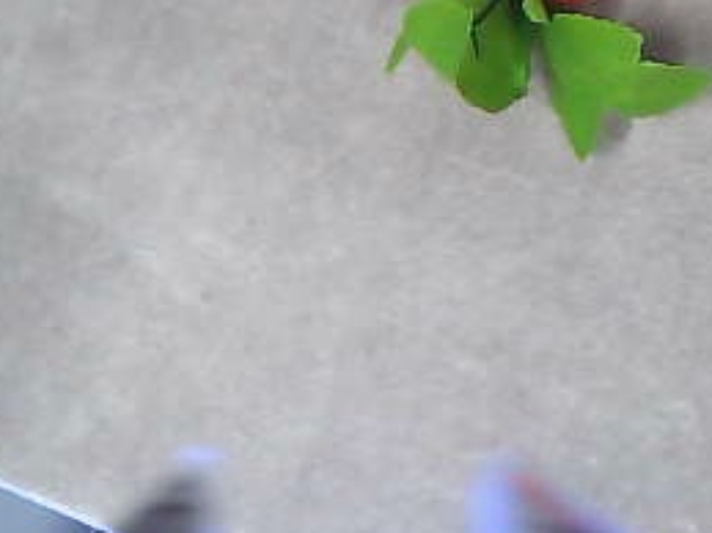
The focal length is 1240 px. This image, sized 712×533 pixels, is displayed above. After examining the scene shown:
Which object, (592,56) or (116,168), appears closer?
(592,56)

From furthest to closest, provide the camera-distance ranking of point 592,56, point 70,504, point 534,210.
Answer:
point 70,504 > point 534,210 > point 592,56

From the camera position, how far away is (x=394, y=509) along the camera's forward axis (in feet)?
1.120

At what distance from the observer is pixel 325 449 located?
35.0cm

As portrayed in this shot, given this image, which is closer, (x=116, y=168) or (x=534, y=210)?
(x=534, y=210)

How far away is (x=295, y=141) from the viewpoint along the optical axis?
36.6cm

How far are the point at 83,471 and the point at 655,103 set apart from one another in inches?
7.74

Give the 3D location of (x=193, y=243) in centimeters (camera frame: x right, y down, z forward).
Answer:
(-4.9, -0.7, 37.1)

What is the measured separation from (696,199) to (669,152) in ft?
0.048

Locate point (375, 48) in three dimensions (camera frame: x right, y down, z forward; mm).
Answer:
(6, -64, 362)

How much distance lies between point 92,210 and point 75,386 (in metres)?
0.054

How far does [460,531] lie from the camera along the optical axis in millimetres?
335

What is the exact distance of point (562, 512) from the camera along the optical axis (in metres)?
0.327

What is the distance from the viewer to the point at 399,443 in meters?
0.343

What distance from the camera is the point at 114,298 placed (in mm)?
377

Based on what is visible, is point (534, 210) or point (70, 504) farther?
point (70, 504)

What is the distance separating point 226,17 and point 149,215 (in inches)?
2.56

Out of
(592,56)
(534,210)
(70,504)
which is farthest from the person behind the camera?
(70,504)

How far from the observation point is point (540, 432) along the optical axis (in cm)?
33.2

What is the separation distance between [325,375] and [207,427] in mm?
39

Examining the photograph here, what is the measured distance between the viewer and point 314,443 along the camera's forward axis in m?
0.351

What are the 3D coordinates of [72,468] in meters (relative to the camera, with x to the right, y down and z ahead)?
(-0.085, 0.061, 0.373)

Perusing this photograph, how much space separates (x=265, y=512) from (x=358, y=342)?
2.18 inches
